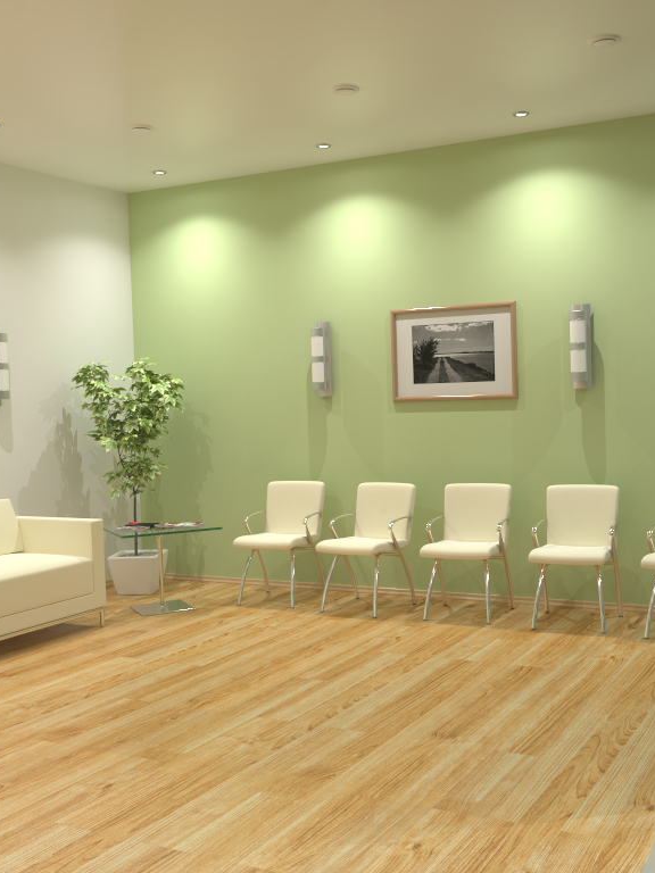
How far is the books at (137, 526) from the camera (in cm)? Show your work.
Edges: (118, 526), (166, 526)
Actual size ≈ 35.2 cm
Size in the image = 166 - 118 = 48 px
Focal length ≈ 1010 px
Depth = focal length × actual size / size in the image = 1010 × 35.2 / 48 = 740.7 cm
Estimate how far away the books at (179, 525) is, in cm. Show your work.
Edges: (154, 526), (203, 524)
Actual size ≈ 36.7 cm
Size in the image = √((203 - 154)² + (526 - 524)²) = 49 px
Depth = focal length × actual size / size in the image = 1010 × 36.7 / 49 = 756.5 cm
